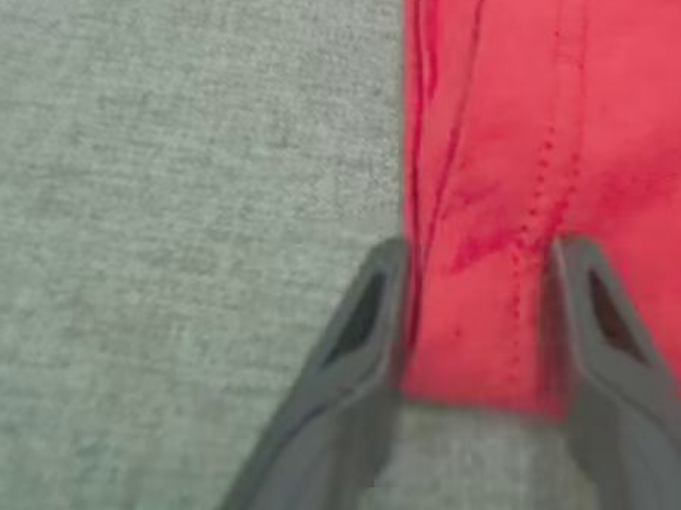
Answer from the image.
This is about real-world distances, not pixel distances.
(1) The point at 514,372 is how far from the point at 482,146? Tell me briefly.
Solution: approx 0.038 metres
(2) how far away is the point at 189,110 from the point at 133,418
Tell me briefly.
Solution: Approximately 0.049 metres.
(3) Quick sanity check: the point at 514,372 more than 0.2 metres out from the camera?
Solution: no
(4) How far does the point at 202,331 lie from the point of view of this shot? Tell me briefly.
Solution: The point at 202,331 sits about 0.098 metres away.
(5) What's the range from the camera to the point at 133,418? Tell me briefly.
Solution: The depth is 0.093 metres.
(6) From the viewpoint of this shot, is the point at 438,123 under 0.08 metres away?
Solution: no
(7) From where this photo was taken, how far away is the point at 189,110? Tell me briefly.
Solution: Maybe 0.117 metres.
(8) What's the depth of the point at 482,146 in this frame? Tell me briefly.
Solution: Estimated at 0.117 metres.
